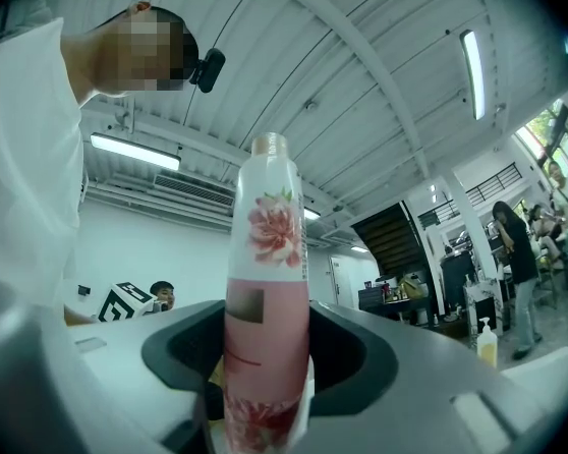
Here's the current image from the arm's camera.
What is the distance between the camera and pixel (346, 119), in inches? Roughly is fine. about 61 inches
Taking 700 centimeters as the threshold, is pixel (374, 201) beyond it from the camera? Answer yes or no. no
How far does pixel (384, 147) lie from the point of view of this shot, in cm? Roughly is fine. about 192 centimeters
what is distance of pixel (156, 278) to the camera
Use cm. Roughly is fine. about 190 centimeters
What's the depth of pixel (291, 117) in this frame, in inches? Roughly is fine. about 59 inches
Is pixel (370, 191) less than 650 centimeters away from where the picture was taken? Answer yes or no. yes
